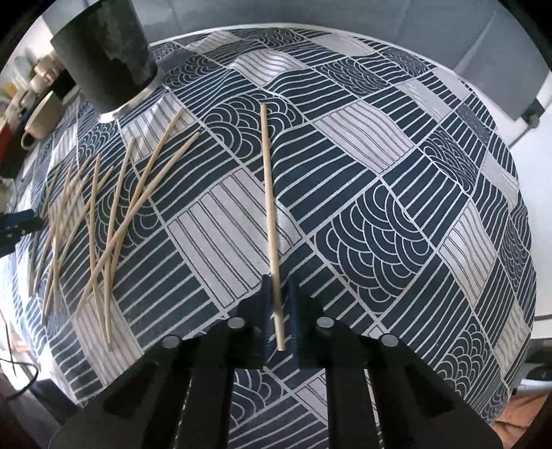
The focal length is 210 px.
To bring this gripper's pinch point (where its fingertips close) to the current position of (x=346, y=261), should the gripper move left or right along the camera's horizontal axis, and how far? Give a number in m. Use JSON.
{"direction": "right", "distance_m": 0.045}

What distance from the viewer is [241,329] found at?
73 millimetres

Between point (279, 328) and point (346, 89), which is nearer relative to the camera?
point (279, 328)

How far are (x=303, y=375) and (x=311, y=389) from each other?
1.3 centimetres

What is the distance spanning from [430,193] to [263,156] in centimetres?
14.6

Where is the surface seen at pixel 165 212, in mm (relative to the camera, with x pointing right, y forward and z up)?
(-83, 145, 13)

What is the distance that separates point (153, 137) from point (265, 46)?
200 mm

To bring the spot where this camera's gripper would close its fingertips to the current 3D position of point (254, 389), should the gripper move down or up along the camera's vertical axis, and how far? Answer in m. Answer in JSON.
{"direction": "down", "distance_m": 0.066}

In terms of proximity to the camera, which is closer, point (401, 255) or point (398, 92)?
point (401, 255)

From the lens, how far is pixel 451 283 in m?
0.12

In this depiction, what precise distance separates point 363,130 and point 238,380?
219mm

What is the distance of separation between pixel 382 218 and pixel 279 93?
0.495 feet

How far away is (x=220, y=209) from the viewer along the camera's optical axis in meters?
0.14

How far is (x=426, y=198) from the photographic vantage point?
145 mm

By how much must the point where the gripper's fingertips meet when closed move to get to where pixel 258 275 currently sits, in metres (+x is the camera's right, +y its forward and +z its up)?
(-0.012, 0.002, 0.008)

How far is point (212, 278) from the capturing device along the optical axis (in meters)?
0.13

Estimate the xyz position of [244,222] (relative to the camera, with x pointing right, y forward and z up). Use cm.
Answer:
(-2.1, 14.1, 0.4)

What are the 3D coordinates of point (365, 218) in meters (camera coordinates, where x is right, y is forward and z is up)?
(0.064, 0.141, 0.008)

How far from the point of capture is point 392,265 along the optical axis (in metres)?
0.13

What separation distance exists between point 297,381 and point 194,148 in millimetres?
191

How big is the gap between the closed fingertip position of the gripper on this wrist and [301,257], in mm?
25

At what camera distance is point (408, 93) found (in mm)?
186

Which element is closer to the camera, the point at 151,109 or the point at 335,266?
the point at 335,266

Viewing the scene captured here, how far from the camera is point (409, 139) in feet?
0.53

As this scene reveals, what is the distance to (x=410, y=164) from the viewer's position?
0.15 m
